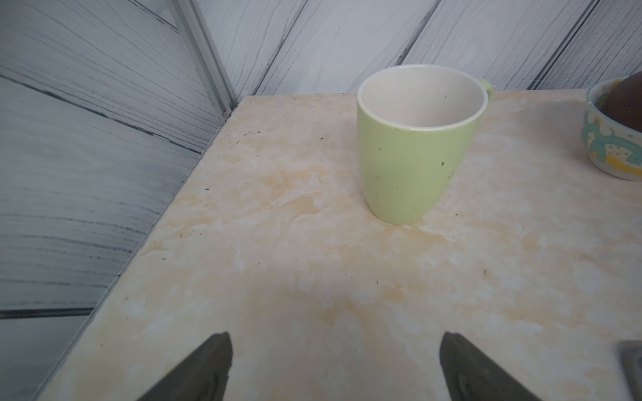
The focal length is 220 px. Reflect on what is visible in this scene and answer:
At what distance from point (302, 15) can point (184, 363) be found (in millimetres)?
398

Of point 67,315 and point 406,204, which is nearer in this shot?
point 406,204

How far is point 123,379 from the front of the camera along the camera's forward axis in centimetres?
15.3

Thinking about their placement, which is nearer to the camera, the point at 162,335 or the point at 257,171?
the point at 162,335

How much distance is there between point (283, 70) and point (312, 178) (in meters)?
0.23

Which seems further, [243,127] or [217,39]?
[217,39]

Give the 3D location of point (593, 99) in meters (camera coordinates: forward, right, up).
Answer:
(0.217, 0.259, 0.100)

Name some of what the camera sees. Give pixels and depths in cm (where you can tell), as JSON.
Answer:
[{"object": "green mug", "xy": [413, 156], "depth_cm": 13.8}, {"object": "small bowl", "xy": [611, 153]}]

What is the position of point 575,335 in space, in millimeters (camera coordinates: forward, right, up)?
(148, 165, -78)

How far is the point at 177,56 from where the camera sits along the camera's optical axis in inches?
12.83

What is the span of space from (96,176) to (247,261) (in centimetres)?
20.2

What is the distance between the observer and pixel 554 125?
276 mm

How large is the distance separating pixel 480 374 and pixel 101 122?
0.37 meters

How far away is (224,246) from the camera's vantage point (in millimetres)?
210

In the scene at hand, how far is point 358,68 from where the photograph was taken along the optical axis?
36.2cm

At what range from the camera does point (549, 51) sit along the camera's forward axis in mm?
312

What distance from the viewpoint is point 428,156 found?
0.447ft

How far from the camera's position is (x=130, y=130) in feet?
0.91
